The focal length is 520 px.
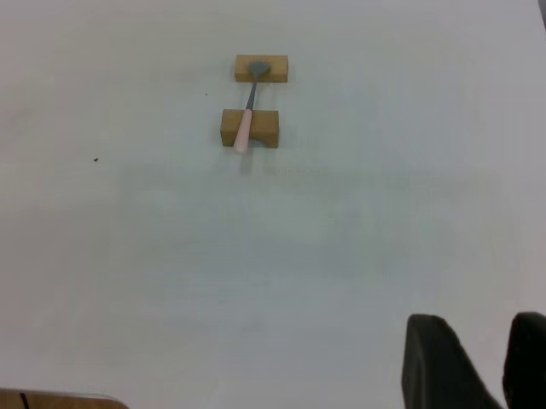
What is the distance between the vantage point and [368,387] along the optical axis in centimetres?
45.8

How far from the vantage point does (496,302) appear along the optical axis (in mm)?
495

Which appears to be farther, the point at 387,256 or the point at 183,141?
the point at 183,141

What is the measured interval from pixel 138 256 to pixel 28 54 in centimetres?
33.9

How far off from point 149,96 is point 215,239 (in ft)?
0.710

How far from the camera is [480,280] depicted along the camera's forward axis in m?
0.507

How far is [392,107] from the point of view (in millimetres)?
619

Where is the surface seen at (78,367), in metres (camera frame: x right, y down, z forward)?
(-0.172, 0.144, 0.474)

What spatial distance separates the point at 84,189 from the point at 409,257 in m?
0.352

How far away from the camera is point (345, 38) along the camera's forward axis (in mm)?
681

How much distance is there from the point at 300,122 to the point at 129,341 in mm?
308

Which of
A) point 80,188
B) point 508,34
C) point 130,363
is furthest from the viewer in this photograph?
point 508,34

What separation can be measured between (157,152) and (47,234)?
146 millimetres

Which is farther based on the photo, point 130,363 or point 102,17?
point 102,17

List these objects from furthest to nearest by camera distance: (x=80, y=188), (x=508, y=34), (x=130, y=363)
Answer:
(x=508, y=34)
(x=80, y=188)
(x=130, y=363)

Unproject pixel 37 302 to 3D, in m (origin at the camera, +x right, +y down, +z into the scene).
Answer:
(-0.223, 0.090, 0.506)

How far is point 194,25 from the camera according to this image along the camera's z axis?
69.9 centimetres

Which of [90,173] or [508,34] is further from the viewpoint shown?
[508,34]

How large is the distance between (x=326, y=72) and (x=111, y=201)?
0.999ft

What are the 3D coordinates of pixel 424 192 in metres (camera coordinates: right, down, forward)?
(0.167, -0.017, 0.558)

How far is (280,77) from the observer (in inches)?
25.37

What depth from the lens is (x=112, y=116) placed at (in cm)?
62.2

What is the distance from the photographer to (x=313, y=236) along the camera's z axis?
21.01 inches
